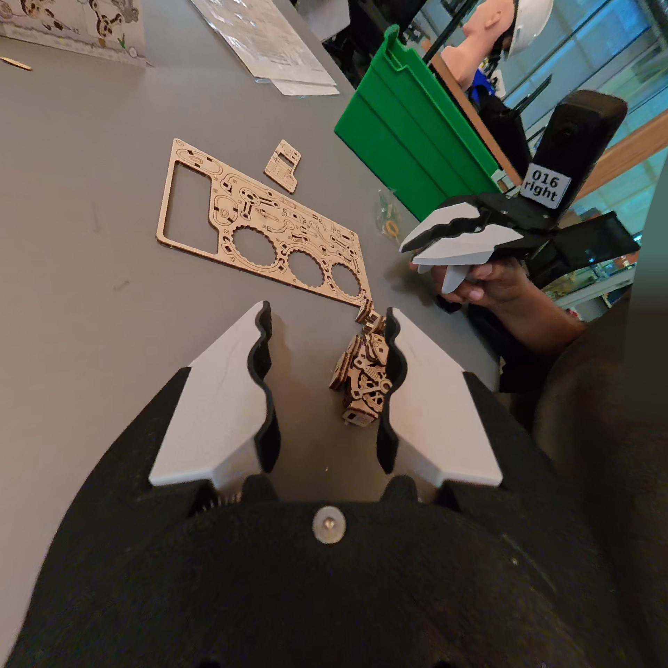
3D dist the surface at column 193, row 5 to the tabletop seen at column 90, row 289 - 0.34 m
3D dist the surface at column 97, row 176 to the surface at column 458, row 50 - 1.72 m
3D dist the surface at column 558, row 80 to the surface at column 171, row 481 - 7.36 m
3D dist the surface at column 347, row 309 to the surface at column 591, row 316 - 4.71 m
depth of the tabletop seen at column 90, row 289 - 0.12 m
